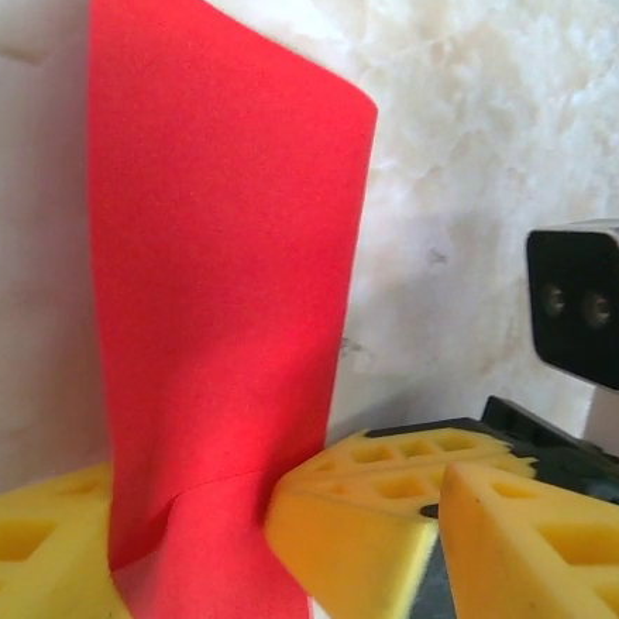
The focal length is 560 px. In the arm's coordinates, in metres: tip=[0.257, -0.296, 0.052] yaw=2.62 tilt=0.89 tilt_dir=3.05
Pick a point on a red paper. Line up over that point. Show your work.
Red paper: pixel (229, 145)
Where the gripper would land: (190, 440)
Offset right in the picture ≈ 0.009 m
Offset up in the picture ≈ 0.059 m
Picture right, in the arm's axes = (cos(yaw), sin(yaw)) = (cos(2.62), sin(2.62)) = (-0.867, 0.498)
Picture up, in the arm's axes = (-sin(yaw), cos(yaw)) = (-0.498, -0.867)
Move = offset right × picture right + offset up × picture up = 0.009 × (-0.867, 0.498) + 0.059 × (-0.498, -0.867) = (-0.037, -0.047) m
New position = tip + move = (0.257, -0.296) + (-0.037, -0.047) = (0.220, -0.343) m
Distance to move = √((-0.037)² + (-0.047)²) = 0.060 m
Already lined up (within 0.02 m)? 0.060 ≥ 0.02, so no
